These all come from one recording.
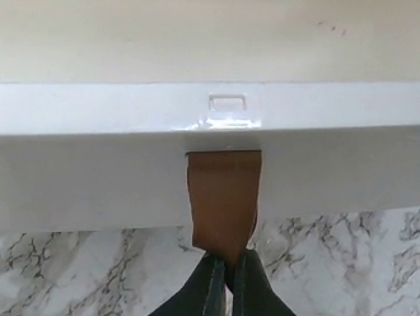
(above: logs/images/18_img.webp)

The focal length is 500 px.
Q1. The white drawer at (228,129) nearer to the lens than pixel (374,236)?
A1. Yes

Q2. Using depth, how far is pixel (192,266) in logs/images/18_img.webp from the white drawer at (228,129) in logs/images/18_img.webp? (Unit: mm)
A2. 228

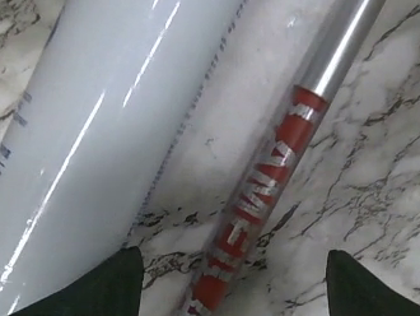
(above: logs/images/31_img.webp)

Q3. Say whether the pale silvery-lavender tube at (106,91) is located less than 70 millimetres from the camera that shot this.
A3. No

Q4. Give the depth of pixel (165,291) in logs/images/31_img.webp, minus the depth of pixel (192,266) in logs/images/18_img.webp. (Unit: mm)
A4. -159

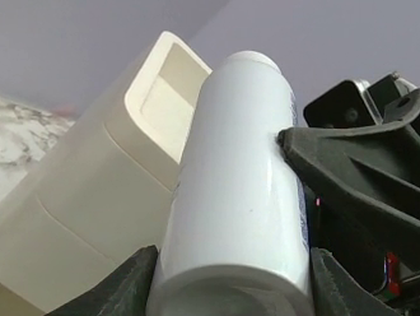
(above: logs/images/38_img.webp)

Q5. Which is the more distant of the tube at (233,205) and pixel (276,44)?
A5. pixel (276,44)

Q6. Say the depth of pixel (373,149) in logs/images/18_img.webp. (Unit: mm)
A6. 140

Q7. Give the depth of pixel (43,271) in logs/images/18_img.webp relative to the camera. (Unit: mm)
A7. 324

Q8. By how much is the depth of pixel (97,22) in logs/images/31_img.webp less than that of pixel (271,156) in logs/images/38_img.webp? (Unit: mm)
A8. 28

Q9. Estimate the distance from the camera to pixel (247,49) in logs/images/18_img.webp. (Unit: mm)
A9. 212

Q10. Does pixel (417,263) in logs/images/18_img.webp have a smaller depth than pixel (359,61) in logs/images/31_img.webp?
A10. No

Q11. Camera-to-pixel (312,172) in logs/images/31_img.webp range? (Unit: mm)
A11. 173

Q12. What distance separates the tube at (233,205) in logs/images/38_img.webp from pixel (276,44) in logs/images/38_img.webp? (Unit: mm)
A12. 725

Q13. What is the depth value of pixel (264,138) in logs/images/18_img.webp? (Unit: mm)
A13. 126

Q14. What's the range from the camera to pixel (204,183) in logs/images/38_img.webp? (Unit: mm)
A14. 149

